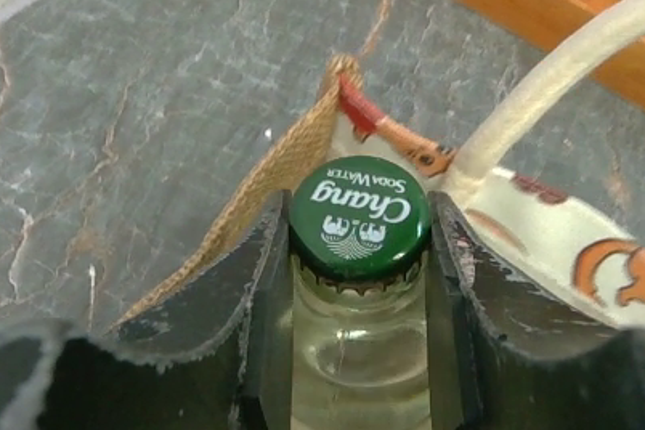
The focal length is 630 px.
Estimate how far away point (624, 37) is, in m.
0.131
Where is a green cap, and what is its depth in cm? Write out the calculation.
Pixel: (358, 212)
Edge pixels: (291, 220), (430, 220)
Size in pixels = 430 - 291 = 139 px
Physical size: about 2.7 cm
Distance from the camera = focal length * physical size / size in pixels = 630 * 2.7 / 139 = 12.2 cm
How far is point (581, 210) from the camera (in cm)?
16.7
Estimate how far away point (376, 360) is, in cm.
13.5
